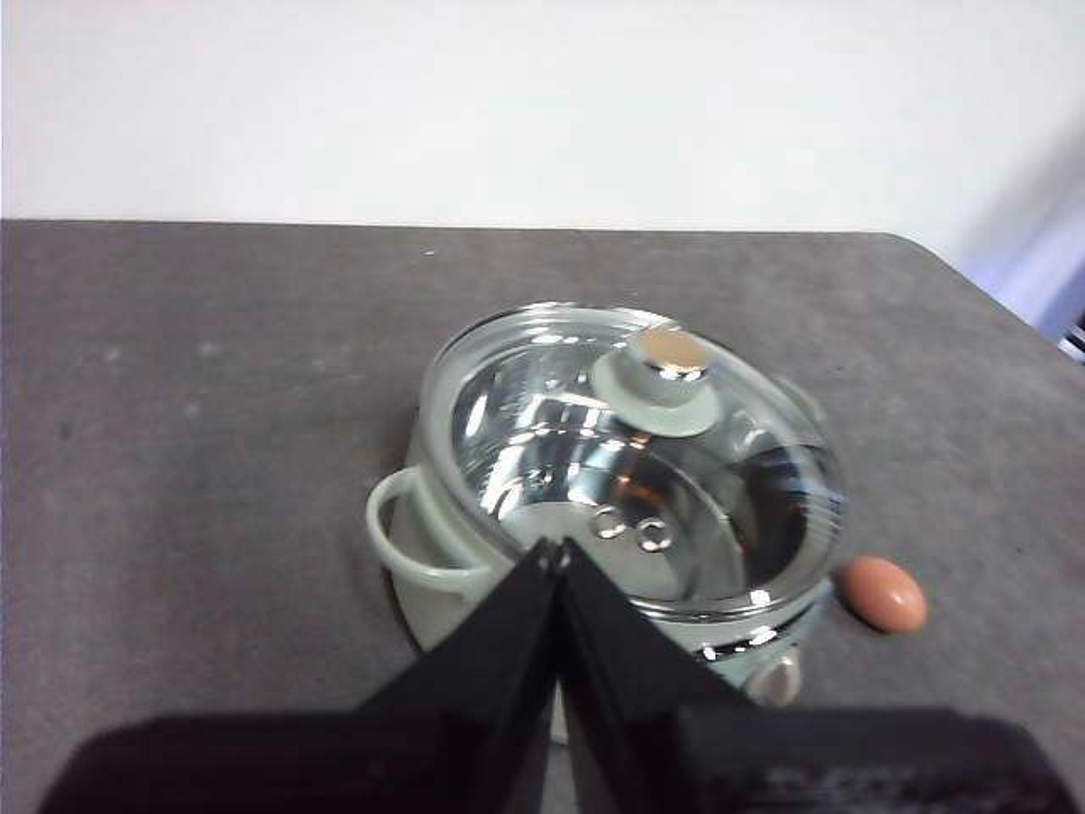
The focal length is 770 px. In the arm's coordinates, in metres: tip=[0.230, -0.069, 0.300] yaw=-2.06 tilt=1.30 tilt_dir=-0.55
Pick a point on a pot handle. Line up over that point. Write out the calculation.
Pot handle: at (468, 584)
Spot straight below the gripper: below the image
Gap right in the image: about 0.000 m
Gap up in the image: about 0.138 m
Image right, in the arm's axes = (cos(yaw), sin(yaw)) = (cos(-2.06), sin(-2.06)) = (-0.470, -0.883)
Image up, in the arm's axes = (-sin(yaw), cos(yaw)) = (0.883, -0.470)
Move = gap right * image right + gap up * image up = 0.000 * (-0.470, -0.883) + 0.138 * (0.883, -0.470) = (0.122, -0.065) m
Target = tip + move = (0.230, -0.069) + (0.122, -0.065) = (0.352, -0.134) m
Distance to move = sqrt(0.122^2 + (-0.065)^2) = 0.138 m
Already lined up (within 0.02 m)? 0.138 >= 0.02, so no
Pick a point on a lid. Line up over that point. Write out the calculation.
Lid: at (533, 385)
Spot straight below the gripper: below the image
Gap right in the image: about 0.026 m
Gap up in the image: about 0.309 m
Image right, in the arm's axes = (cos(yaw), sin(yaw)) = (cos(-2.06), sin(-2.06)) = (-0.470, -0.883)
Image up, in the arm's axes = (-sin(yaw), cos(yaw)) = (0.883, -0.470)
Move = gap right * image right + gap up * image up = 0.026 * (-0.470, -0.883) + 0.309 * (0.883, -0.470) = (0.261, -0.168) m
Target = tip + move = (0.230, -0.069) + (0.261, -0.168) = (0.491, -0.237) m
Distance to move = sqrt(0.261^2 + (-0.168)^2) = 0.310 m
Already lined up (within 0.02 m)? 0.310 >= 0.02, so no
